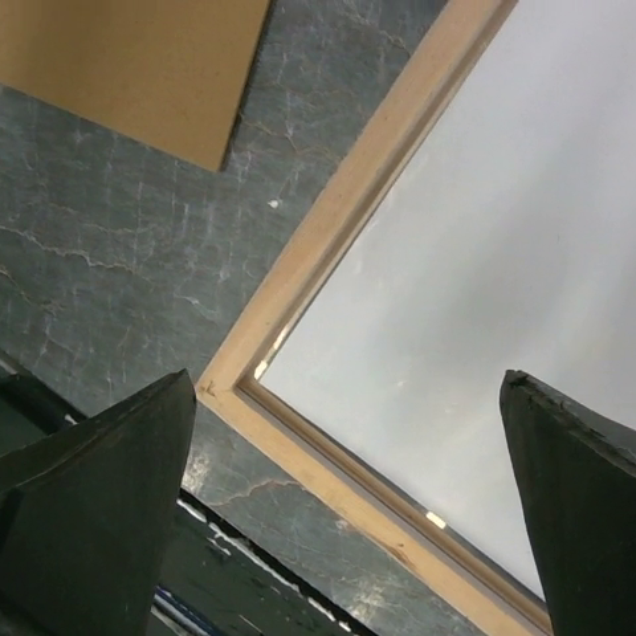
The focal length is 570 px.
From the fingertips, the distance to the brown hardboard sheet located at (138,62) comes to two hundred millimetres.
